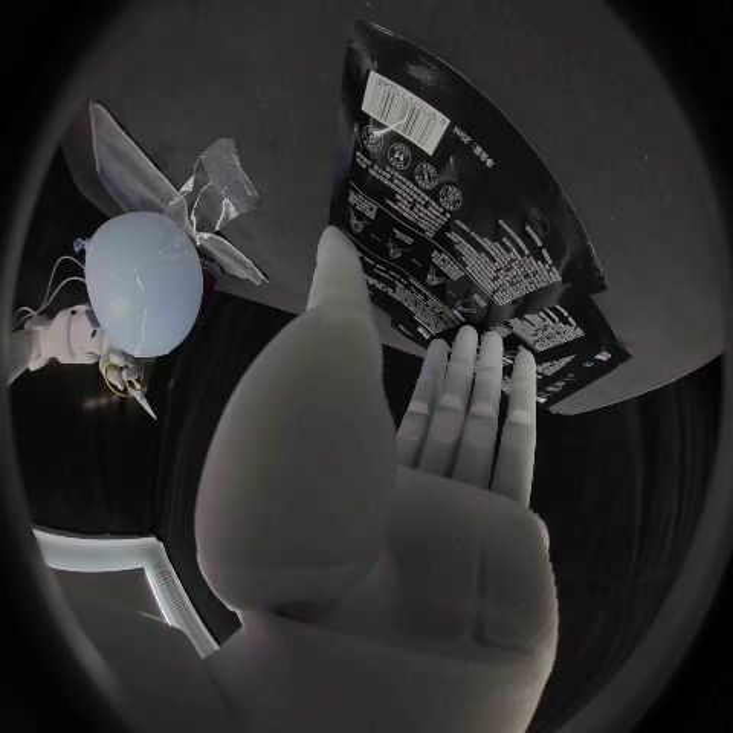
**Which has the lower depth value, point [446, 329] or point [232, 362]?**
Point [446, 329]

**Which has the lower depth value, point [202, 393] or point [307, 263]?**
Point [307, 263]

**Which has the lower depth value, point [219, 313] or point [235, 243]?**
Point [235, 243]

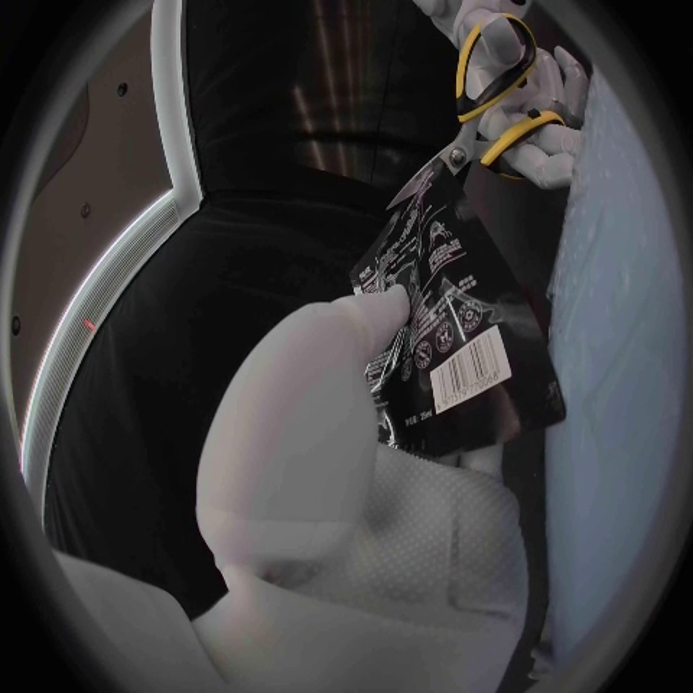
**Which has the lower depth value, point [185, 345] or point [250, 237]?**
Point [185, 345]

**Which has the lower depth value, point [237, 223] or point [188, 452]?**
Point [188, 452]

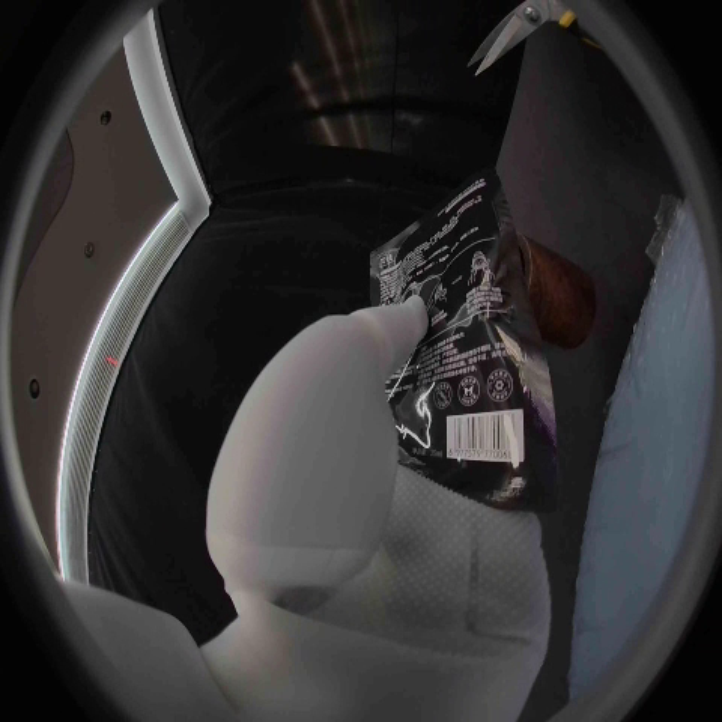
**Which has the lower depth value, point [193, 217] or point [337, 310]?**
Point [337, 310]

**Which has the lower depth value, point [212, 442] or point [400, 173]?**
Point [212, 442]

